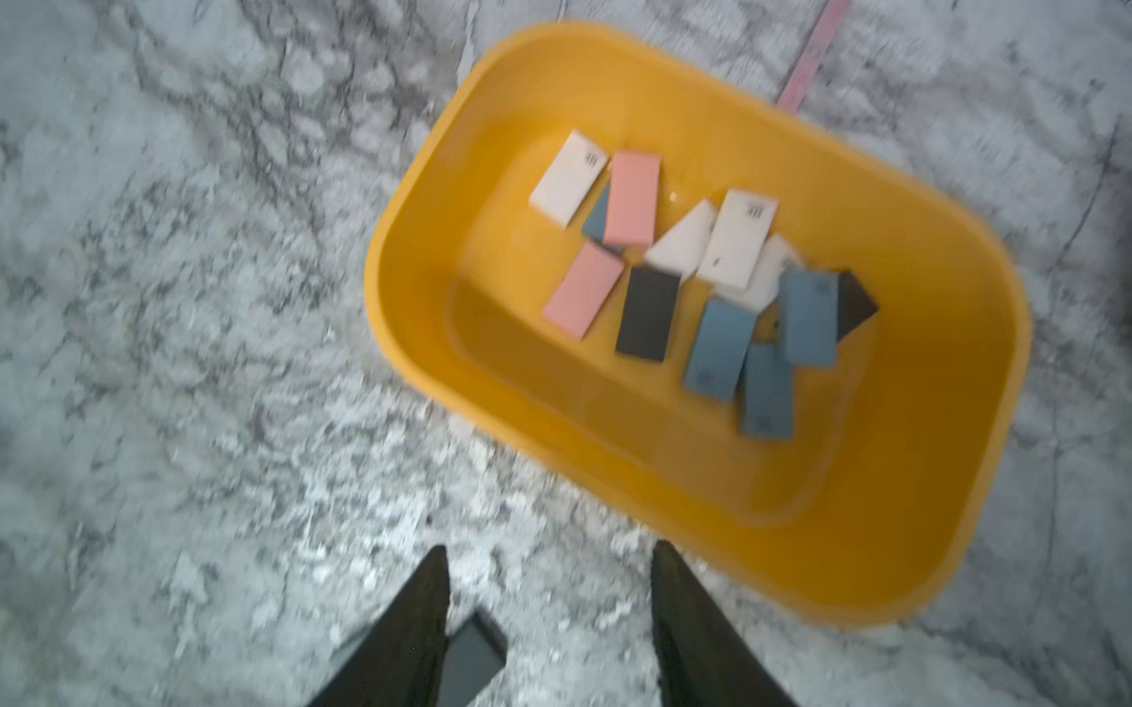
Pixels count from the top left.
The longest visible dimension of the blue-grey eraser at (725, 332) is 4.5 cm.
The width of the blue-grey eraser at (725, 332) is 2.6 cm.
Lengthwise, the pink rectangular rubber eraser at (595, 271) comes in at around 4.6 cm.
